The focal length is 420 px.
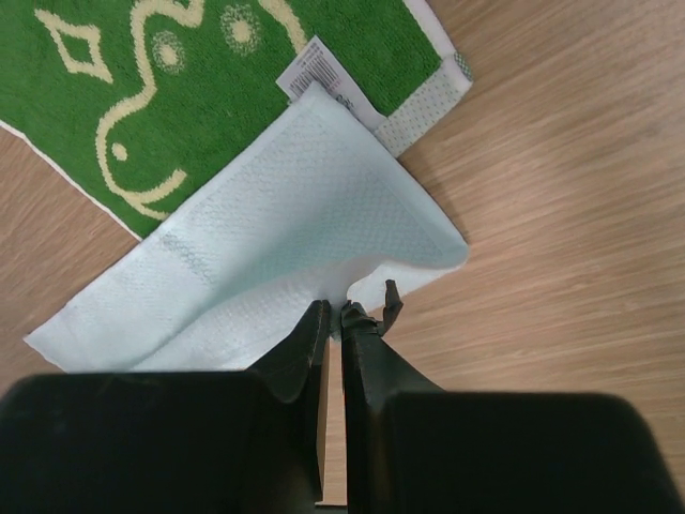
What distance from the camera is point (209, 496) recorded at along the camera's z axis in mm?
35

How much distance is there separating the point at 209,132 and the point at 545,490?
0.236 meters

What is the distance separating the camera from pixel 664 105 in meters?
0.159

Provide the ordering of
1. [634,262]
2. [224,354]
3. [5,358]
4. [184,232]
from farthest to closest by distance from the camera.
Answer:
[5,358] > [224,354] > [184,232] > [634,262]

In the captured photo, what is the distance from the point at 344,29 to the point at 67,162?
0.705 ft

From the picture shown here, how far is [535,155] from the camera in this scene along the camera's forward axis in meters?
0.185

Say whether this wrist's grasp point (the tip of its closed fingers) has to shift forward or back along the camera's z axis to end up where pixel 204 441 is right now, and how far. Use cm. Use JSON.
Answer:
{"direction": "back", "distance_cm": 11.5}

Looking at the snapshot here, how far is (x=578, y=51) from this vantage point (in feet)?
0.519

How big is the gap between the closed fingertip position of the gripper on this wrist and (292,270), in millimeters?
131

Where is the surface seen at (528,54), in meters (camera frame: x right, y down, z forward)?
(0.073, -0.080, 0.164)

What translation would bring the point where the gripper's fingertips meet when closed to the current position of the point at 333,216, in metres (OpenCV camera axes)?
(-0.003, -0.040, 0.089)

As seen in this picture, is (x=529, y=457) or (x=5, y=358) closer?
(x=529, y=457)

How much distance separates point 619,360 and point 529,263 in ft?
0.267

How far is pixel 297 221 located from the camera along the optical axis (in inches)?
9.81

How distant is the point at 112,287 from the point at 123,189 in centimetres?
11.7

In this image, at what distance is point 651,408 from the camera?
0.804 ft

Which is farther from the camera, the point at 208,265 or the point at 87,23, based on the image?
the point at 208,265

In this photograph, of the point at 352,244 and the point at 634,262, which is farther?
the point at 352,244

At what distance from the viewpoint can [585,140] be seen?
175 mm

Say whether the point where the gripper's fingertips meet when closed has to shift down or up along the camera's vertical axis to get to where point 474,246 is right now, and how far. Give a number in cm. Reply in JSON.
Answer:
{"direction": "up", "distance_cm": 2.3}

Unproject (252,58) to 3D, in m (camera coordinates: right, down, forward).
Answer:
(-0.044, -0.094, 0.199)

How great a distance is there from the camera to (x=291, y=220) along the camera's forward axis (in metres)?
0.250

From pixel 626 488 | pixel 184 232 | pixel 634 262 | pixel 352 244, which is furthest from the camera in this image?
pixel 184 232

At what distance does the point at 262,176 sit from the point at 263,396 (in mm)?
206

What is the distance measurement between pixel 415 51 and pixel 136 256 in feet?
0.829

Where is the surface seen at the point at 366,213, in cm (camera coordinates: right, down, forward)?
(1.2, -2.3, 22.9)

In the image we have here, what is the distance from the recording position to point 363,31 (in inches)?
6.96
